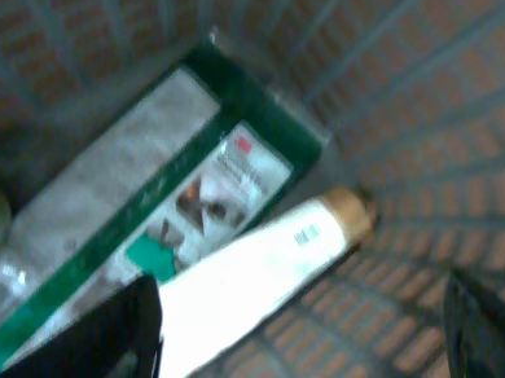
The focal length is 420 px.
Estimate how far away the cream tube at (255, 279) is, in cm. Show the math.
Real size ≈ 5.9 cm
Edge pixels: (231, 242), (276, 309)
Size in pixels = √((276 − 231)² + (309 − 242)²) = 81 px
Distance = focal length × real size ÷ size in pixels = 420 × 5.9 ÷ 81 = 30.6 cm
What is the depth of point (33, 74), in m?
0.27
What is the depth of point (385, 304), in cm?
25.4
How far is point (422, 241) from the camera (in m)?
0.28
